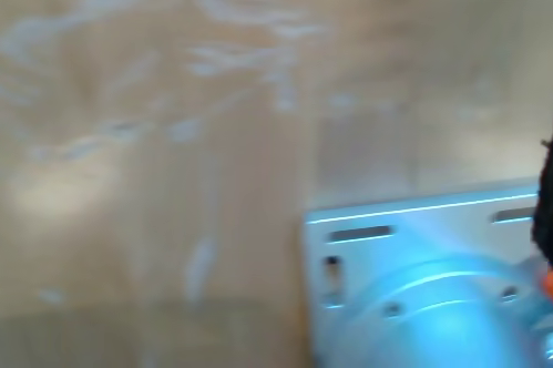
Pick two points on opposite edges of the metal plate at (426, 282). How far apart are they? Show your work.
True span ≈ 12.0 cm
Opposite edges: (308, 295), (542, 274)
Span in pixels = √((542 - 308)² + (295 - 274)²) = 235 px
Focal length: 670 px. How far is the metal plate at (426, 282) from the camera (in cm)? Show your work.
Distance from the camera = focal length × true span / span in pixels = 670 × 12.0 / 235 = 34.2 cm
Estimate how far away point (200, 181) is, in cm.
32.1
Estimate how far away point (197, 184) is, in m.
0.321
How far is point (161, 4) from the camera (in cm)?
29.3
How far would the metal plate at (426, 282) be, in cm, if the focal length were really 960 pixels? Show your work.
Distance from the camera = focal length × true span / span in pixels = 960 × 12.0 / 235 = 49.0 cm
